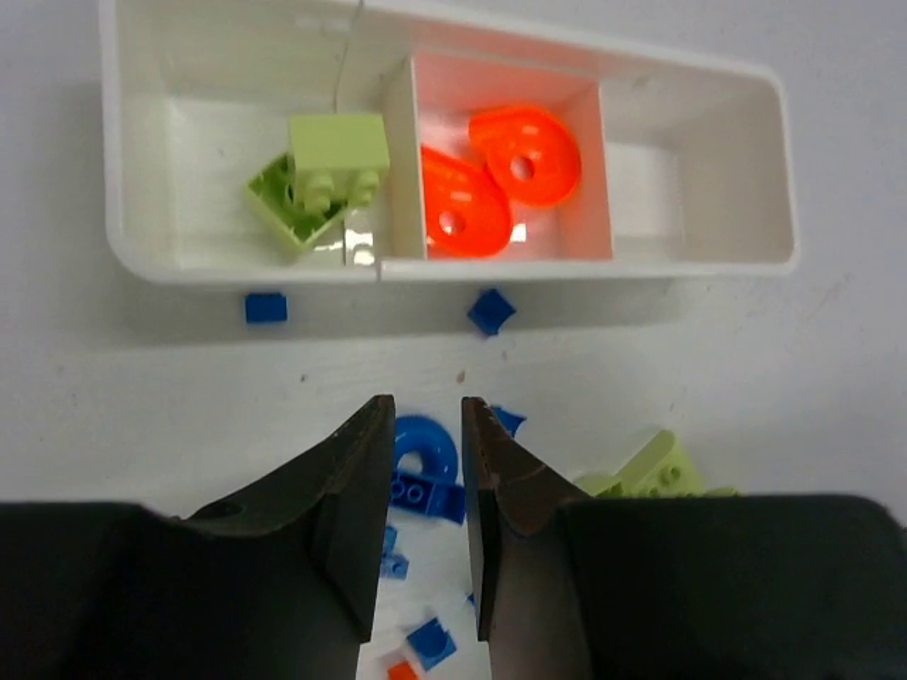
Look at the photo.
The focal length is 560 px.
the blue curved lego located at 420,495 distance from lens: 224 millimetres
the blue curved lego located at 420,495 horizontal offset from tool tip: left by 9 millimetres
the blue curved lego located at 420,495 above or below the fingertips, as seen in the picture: below
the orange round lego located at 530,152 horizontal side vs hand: right
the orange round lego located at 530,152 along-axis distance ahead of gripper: 144 millimetres
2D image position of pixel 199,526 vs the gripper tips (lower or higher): lower
